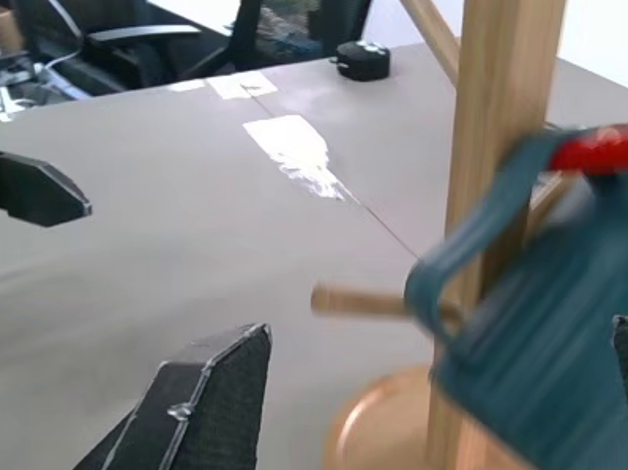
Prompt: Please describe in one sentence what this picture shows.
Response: The picture shows a blurred teal mug by a peg on a wooden stand, with dark gripper fingers in the foreground and a grey tabletop beneath.

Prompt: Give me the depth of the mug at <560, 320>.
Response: 15.4 cm

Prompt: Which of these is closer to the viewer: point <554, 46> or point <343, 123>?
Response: point <554, 46>

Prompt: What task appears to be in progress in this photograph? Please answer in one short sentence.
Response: A mug appears to be in the process of being hung on, or removed from, a rack with pegs.

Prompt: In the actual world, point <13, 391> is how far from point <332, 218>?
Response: 24.3 cm

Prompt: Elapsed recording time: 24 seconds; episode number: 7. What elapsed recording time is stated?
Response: 24 seconds

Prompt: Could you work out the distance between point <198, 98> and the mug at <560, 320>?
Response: 60.0 cm

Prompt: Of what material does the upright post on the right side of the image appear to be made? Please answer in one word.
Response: Wood

